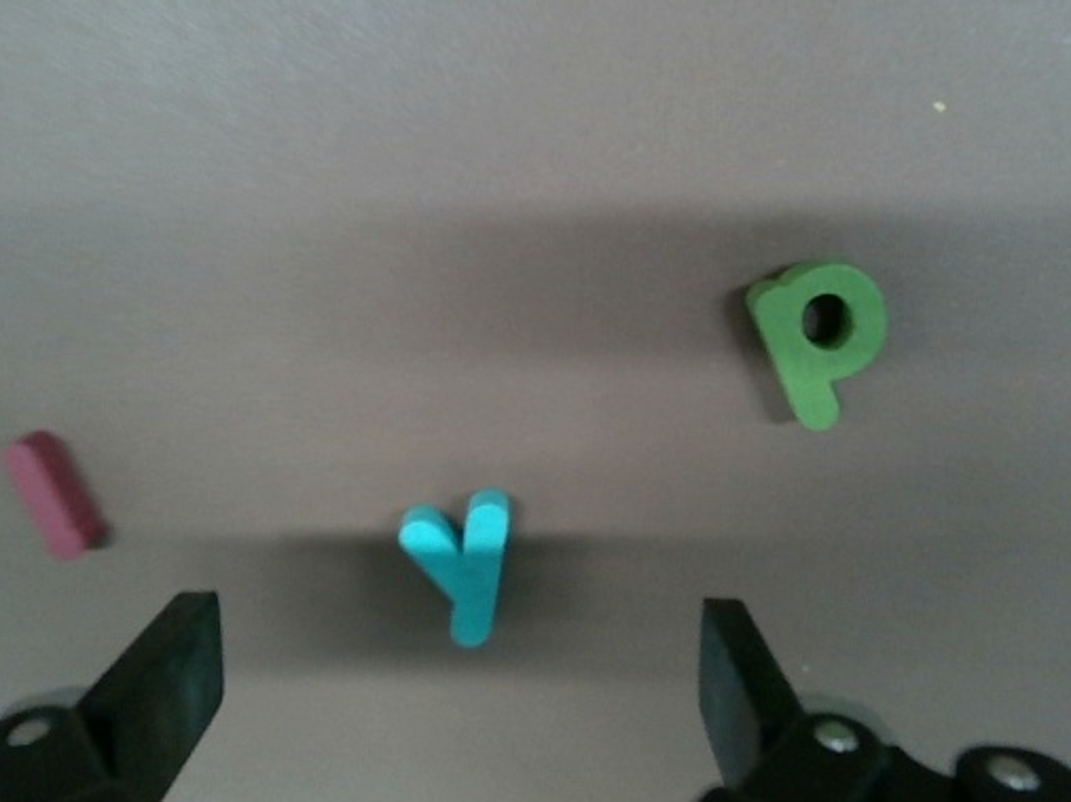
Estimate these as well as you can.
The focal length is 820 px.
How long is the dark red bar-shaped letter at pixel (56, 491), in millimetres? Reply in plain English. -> The estimated length of the dark red bar-shaped letter at pixel (56, 491) is 28 millimetres.
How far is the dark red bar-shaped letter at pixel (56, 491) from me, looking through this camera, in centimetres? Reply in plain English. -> Relative to the camera, the dark red bar-shaped letter at pixel (56, 491) sits at a depth of 17.5 centimetres.
